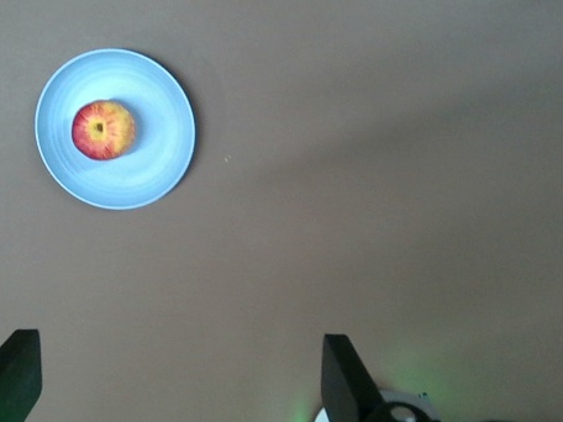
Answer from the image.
Lateral offset, tool tip to the apple? A rough figure will do.
Answer: Left: 118 mm.
How far does the hand need to go straight ahead to be even with the apple? A rough figure will do.
Answer: About 402 mm.
